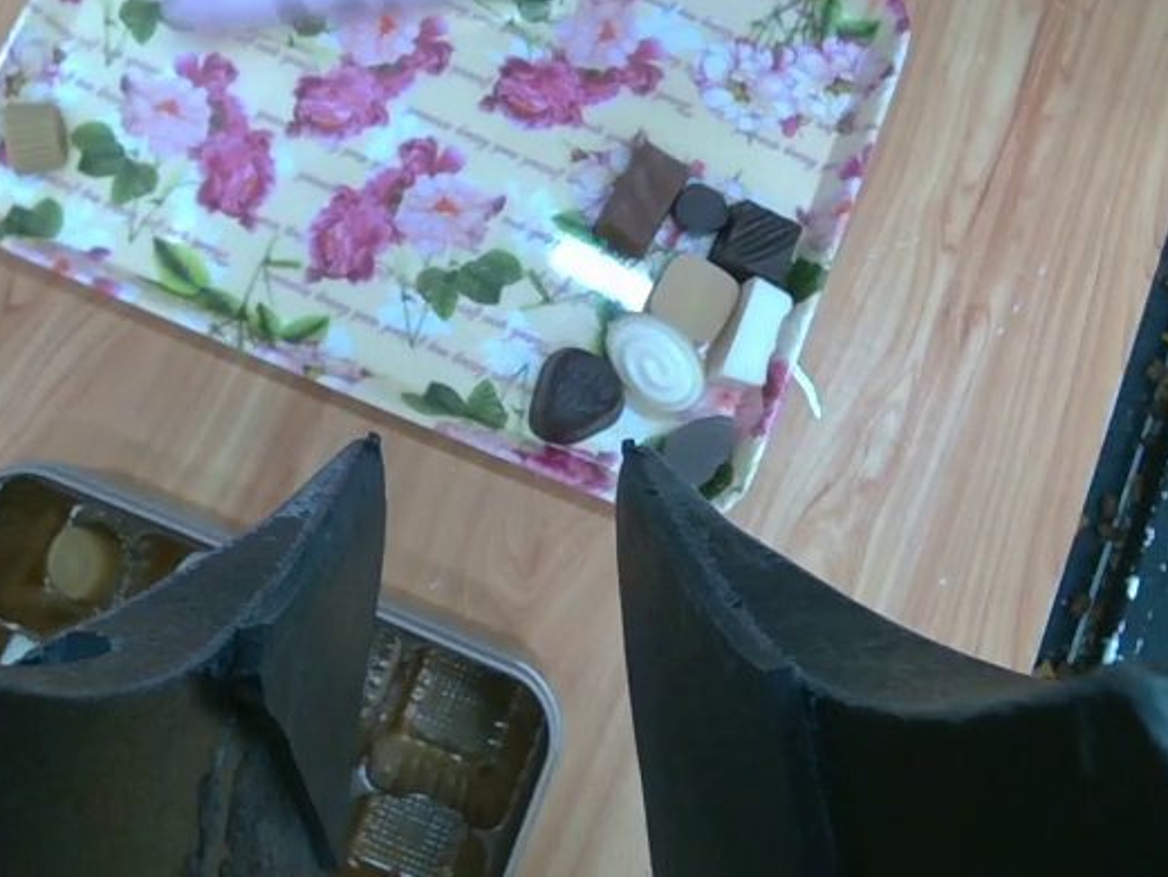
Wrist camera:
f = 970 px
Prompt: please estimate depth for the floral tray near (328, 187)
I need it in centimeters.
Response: about 34.5 cm

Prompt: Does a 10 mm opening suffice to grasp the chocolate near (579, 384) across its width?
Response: no

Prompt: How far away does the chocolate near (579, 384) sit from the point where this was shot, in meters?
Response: about 0.321 m

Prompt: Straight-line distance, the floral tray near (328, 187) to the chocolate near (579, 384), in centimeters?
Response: about 11.4 cm

